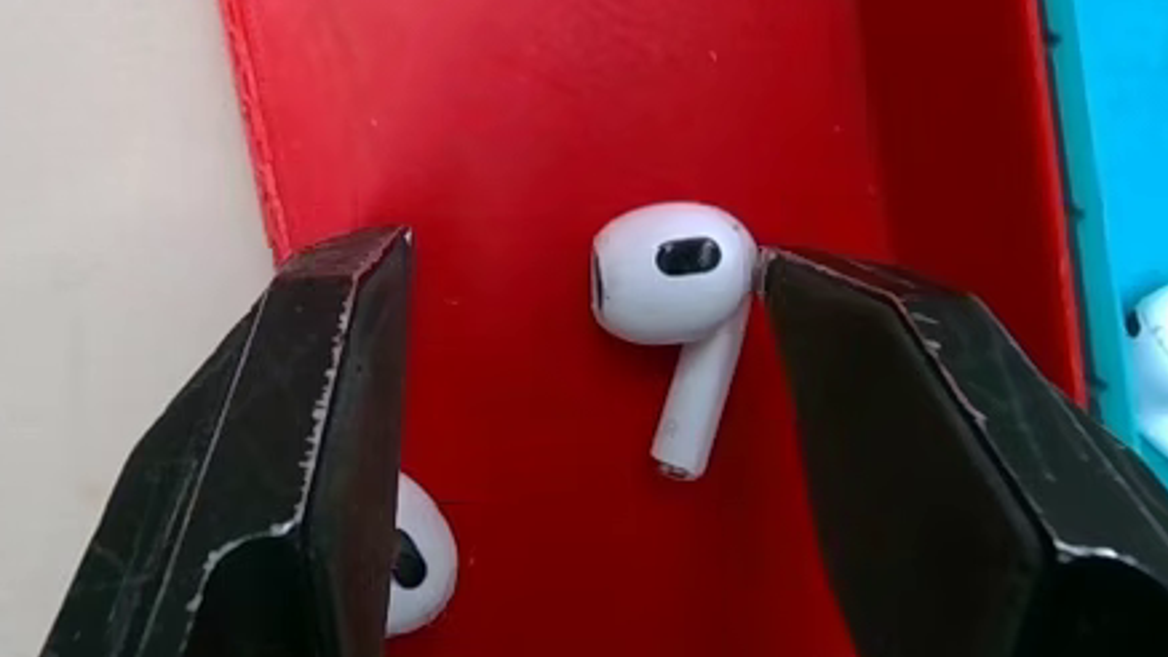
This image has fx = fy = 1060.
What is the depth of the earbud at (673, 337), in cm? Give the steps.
Actual span ≈ 2.8 cm
Opposite edges: (673, 204), (673, 476)
Apparent span = 476 − 204 = 272 px
Depth = focal length × actual span / apparent span = 1060 × 2.8 / 272 = 10.9 cm
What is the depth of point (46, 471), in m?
0.11
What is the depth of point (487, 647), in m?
0.11
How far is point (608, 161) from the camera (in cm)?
11.5
